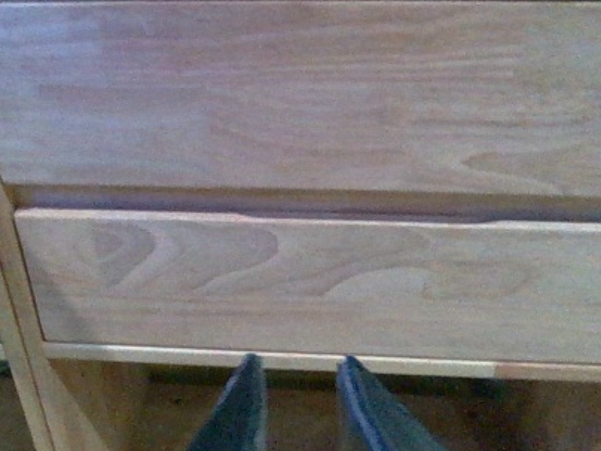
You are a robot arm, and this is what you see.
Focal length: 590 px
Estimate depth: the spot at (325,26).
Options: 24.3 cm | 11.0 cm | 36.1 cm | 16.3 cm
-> 36.1 cm
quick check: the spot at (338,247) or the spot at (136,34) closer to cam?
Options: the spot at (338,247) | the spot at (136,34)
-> the spot at (136,34)
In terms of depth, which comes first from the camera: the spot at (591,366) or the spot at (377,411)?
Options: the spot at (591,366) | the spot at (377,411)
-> the spot at (377,411)
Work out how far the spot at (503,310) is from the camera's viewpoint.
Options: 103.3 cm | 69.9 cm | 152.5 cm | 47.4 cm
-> 47.4 cm
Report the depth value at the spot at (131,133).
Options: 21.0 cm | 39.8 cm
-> 39.8 cm
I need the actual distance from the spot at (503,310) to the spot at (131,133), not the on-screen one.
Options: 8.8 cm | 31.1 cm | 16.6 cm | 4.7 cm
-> 31.1 cm
